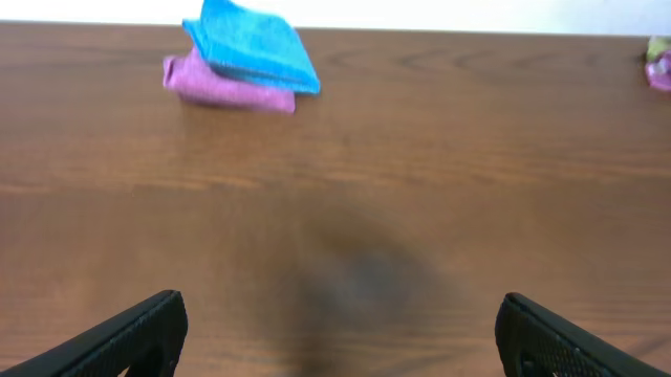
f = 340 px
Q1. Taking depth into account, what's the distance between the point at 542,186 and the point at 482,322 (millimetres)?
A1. 194

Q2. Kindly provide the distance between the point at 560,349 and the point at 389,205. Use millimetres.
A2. 304

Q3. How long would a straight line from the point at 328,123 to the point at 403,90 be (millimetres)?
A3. 133

